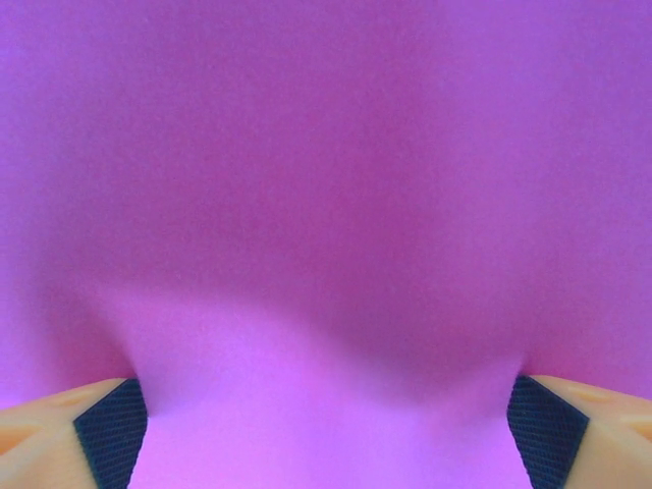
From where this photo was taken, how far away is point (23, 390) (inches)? I'd estimate 3.5 in.
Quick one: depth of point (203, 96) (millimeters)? Estimated at 62 mm.
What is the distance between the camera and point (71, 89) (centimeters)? Depth: 6.2 cm.
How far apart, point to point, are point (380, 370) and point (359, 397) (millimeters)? Straight line: 9 mm.
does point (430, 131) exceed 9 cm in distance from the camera nope
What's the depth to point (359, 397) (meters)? Somewhere near 0.088 m.
